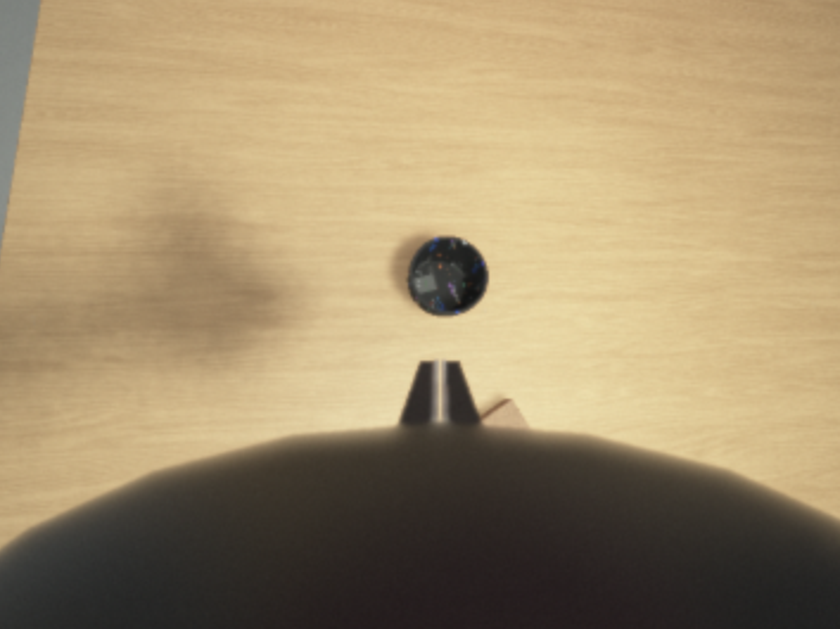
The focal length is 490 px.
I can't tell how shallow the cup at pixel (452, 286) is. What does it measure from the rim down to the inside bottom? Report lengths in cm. 4 centimetres
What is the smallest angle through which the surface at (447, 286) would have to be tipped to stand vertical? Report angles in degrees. 89 deg
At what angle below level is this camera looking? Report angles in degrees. 78 deg
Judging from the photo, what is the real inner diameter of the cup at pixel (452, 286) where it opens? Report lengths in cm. 6 centimetres
